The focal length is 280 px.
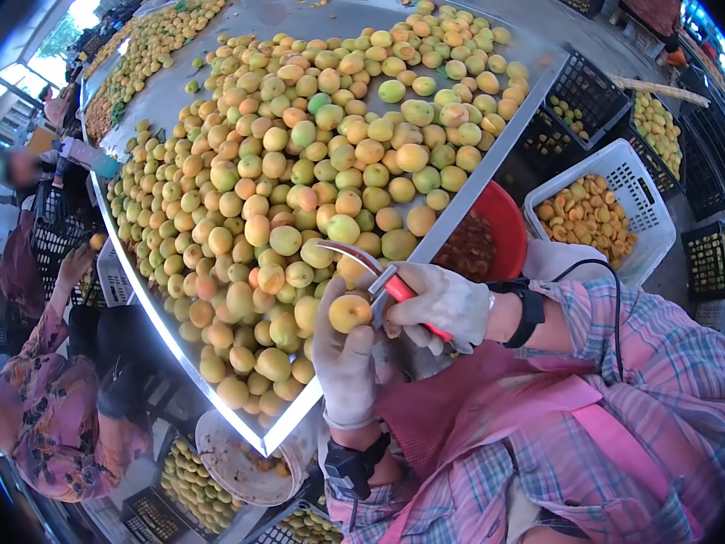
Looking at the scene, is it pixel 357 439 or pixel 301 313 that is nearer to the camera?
pixel 357 439

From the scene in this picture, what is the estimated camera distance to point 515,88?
0.391 meters

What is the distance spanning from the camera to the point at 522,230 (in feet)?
1.746

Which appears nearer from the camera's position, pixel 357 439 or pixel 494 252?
pixel 357 439

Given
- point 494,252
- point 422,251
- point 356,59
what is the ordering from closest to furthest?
point 422,251
point 356,59
point 494,252

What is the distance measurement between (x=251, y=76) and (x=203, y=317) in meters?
0.466

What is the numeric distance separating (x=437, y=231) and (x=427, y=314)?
157 millimetres

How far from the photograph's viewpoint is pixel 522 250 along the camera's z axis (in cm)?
53.8

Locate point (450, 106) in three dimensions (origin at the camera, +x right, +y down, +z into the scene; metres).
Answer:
(0.137, -0.260, 0.365)

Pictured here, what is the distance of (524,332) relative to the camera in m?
0.242

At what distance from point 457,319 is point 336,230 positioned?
199 millimetres

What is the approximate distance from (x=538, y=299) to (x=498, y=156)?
9.67 inches

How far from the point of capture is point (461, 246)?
676 mm

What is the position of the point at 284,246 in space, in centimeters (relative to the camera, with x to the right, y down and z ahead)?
(-10.9, -3.5, 37.6)

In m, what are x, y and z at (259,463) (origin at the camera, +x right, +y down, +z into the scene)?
(-0.300, 0.550, 0.622)

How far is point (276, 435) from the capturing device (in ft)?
1.183

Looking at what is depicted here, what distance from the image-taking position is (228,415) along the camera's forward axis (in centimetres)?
37.8

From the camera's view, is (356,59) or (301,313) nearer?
(301,313)

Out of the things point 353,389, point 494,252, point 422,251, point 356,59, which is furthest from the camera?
point 494,252

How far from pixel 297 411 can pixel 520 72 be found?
2.441 ft

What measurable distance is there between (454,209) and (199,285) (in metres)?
0.421

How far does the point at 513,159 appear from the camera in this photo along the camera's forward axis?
0.794 m

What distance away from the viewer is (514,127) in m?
0.366
